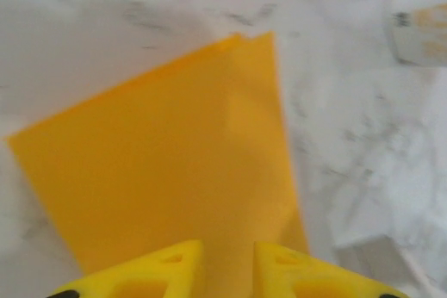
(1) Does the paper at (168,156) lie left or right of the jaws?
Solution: That's left.
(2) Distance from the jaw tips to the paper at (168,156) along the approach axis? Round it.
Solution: 4cm from the fingertips.
